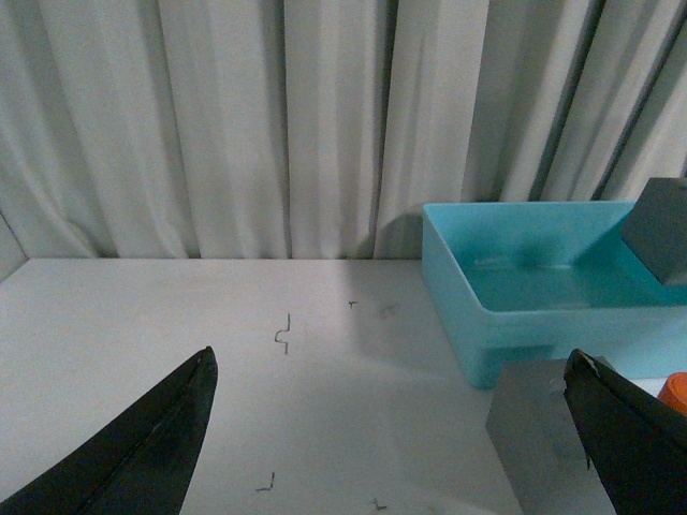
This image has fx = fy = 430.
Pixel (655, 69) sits 20.2 in from the camera.
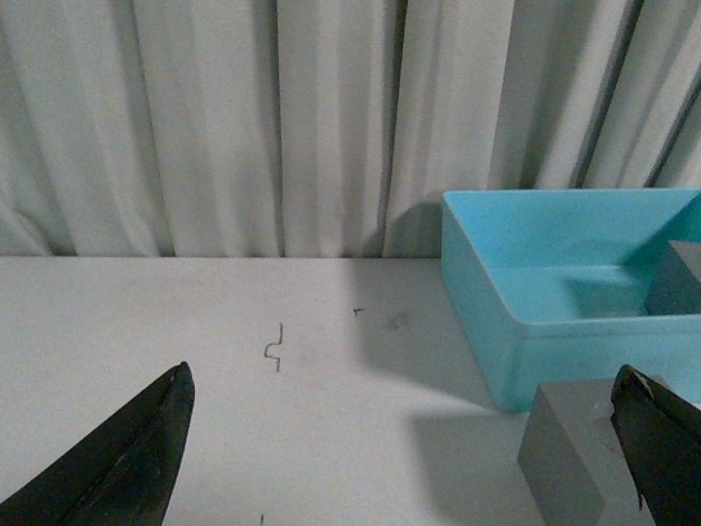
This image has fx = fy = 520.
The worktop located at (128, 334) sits 19.9 in from the camera.
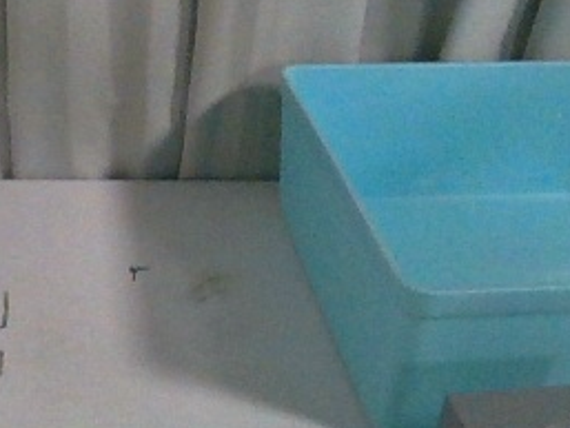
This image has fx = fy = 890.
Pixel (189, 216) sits 23.7 in from the camera.
